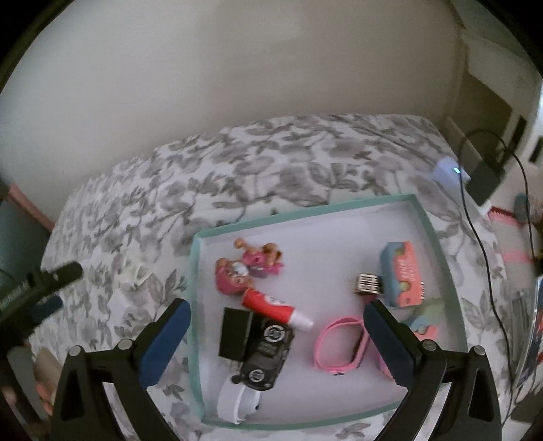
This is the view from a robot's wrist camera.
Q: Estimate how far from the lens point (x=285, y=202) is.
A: 28.2 cm
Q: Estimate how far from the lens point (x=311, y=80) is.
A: 35.5 cm
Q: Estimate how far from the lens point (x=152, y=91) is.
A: 35.2 cm
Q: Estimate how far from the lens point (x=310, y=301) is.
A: 21.5 cm
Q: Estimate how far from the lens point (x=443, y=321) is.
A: 16.7 cm
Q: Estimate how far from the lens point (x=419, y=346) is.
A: 6.0 cm
